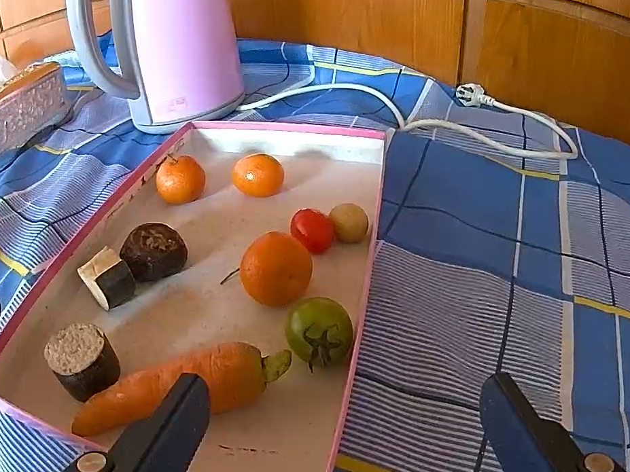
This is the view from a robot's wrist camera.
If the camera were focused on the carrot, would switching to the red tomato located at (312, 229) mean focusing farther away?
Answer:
yes
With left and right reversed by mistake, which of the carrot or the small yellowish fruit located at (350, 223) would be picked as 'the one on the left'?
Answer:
the small yellowish fruit
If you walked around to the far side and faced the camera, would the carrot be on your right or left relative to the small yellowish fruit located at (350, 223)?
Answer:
right
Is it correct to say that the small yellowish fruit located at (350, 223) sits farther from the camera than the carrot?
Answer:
yes
